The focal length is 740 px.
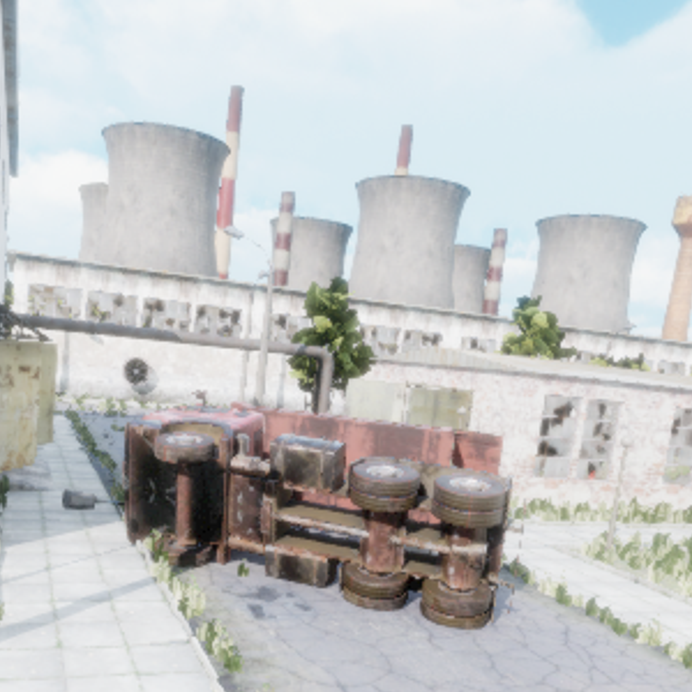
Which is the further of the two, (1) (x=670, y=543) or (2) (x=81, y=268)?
(2) (x=81, y=268)

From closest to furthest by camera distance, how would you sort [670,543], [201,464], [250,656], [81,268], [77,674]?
[77,674] → [250,656] → [201,464] → [670,543] → [81,268]

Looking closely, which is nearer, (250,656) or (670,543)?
(250,656)

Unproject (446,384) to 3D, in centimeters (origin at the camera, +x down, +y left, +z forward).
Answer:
(190, -420, 3317)

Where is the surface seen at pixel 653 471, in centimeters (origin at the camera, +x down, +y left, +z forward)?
(529, -1213, 3075)

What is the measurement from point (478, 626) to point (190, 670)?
19.4 feet

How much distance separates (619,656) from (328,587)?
18.2ft

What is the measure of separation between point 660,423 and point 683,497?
3485mm

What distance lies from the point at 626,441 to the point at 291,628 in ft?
40.1

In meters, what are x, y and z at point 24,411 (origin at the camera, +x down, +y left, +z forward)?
(2.07, 10.00, 21.78)

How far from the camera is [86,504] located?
18575mm

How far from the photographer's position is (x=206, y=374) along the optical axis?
188 ft

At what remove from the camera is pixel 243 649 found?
1101cm

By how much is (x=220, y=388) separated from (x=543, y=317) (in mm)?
24415

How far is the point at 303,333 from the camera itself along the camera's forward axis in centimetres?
4242

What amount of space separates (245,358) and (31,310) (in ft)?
108

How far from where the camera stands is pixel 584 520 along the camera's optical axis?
26494 millimetres

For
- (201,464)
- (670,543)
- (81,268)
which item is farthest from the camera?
(81,268)

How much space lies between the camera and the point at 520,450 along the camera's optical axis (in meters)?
28.1

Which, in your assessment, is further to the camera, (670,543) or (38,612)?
(670,543)

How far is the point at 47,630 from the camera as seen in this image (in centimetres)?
1064

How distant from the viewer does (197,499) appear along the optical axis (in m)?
15.4

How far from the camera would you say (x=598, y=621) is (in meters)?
15.0
